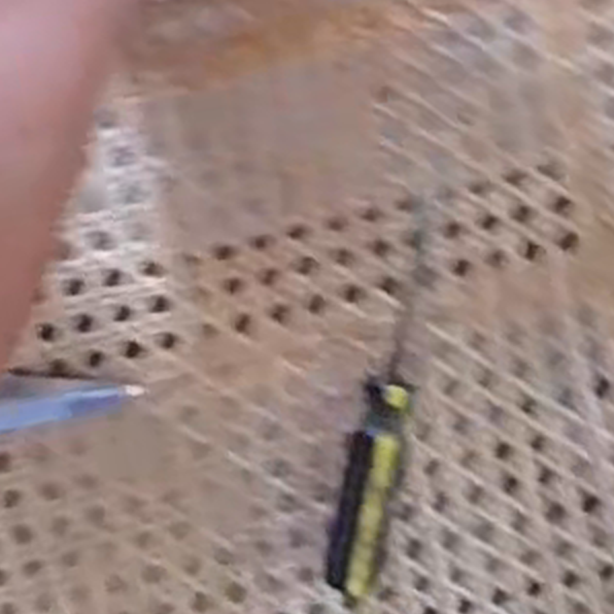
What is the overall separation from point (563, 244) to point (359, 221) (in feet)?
0.272

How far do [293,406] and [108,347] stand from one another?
7.8 cm

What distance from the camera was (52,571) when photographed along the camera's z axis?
51.3 centimetres

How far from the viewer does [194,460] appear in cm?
50.9

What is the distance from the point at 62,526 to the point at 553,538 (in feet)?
0.662

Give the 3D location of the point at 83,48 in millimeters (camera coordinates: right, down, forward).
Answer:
(-73, -84, 402)

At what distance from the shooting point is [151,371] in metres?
0.503

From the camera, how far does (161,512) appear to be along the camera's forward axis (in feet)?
1.684

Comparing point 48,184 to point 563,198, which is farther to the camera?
point 563,198

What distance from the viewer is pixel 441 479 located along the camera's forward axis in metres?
0.520

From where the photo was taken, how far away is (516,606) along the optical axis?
21.01 inches

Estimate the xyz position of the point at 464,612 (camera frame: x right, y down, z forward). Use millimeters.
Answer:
(65, 126, 532)

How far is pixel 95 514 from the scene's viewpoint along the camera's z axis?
1.678 ft

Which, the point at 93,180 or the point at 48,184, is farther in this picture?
the point at 93,180

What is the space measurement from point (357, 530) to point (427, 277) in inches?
4.09

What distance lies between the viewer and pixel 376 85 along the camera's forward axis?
487 mm

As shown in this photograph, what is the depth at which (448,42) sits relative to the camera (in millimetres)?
489

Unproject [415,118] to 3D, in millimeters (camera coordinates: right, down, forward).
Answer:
(42, -74, 492)

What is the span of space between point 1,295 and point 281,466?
0.167 metres

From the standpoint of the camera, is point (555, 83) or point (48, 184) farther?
point (555, 83)
